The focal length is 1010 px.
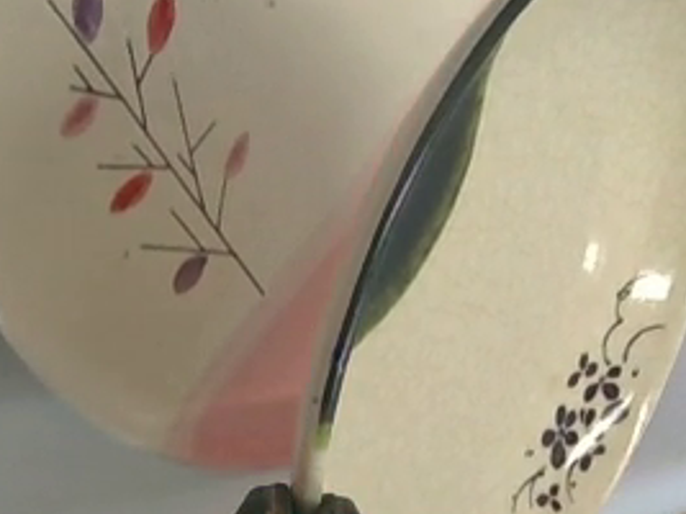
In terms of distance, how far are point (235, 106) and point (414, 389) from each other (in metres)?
0.109

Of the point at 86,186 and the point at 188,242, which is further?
the point at 188,242

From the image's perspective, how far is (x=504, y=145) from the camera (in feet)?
0.602

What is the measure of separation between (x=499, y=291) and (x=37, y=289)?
0.105m

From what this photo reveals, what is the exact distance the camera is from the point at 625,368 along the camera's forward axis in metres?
0.239

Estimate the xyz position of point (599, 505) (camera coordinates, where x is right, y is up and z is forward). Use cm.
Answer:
(6.2, -6.0, 24.0)

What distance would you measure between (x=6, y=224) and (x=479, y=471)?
0.117 meters

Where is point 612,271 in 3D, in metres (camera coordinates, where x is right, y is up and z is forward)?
(0.060, -0.004, 0.228)

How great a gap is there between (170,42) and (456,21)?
100 millimetres

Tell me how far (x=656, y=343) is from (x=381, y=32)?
0.119 metres

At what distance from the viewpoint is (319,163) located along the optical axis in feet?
0.941

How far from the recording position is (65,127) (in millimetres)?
233

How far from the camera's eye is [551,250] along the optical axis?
21.0cm

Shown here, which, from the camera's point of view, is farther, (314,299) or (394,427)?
(314,299)

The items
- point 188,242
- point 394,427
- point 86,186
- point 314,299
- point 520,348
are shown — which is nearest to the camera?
point 394,427

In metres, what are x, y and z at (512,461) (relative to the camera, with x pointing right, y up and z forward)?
(0.038, -0.045, 0.222)

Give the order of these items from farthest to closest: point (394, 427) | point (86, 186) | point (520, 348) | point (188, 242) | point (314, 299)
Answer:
point (314, 299) → point (188, 242) → point (86, 186) → point (520, 348) → point (394, 427)

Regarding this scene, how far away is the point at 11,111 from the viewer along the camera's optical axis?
22.4 cm

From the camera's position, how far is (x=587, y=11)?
0.587ft

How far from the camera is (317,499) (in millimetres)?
132

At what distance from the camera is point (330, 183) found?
29.1cm

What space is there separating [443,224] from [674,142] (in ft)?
0.224
